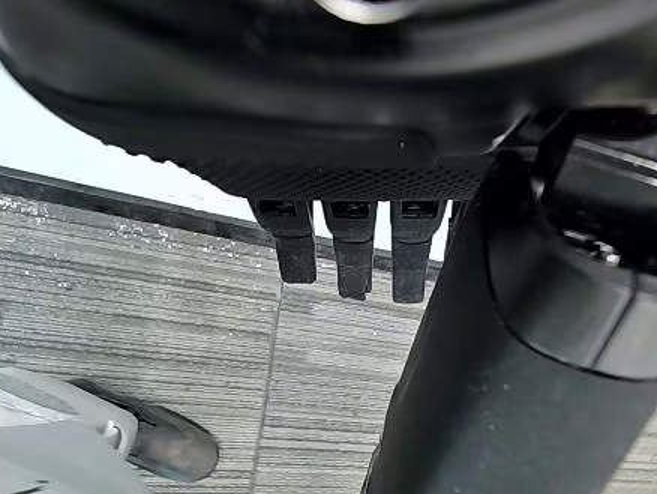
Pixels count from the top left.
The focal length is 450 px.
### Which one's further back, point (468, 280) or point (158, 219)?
point (158, 219)

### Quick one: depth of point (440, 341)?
5.9 centimeters

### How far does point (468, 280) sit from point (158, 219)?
56.9 centimeters

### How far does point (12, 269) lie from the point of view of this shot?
54.8 centimeters

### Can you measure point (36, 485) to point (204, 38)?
16.8 centimeters

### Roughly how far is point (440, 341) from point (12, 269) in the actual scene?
60.3 centimeters

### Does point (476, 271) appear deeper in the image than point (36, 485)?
no

